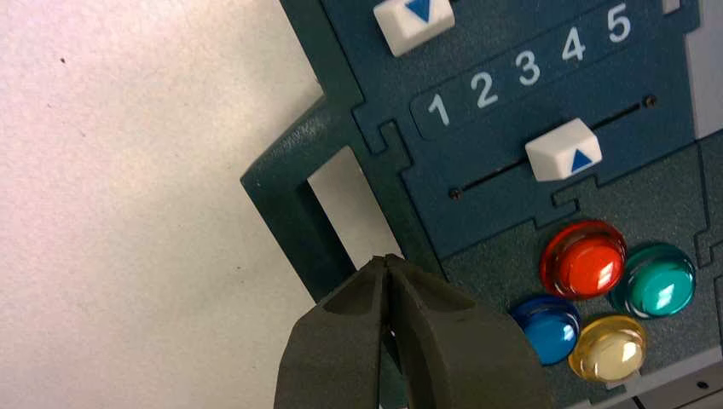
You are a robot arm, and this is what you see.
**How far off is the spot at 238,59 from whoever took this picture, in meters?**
Approximately 0.188 m

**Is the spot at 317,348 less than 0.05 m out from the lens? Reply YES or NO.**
NO

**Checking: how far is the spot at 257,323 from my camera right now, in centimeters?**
Approximately 23.7 cm

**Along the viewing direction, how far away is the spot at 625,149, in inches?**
Approximately 5.1 in

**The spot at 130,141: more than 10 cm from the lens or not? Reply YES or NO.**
YES

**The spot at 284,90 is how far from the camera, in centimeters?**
Approximately 19.6 cm

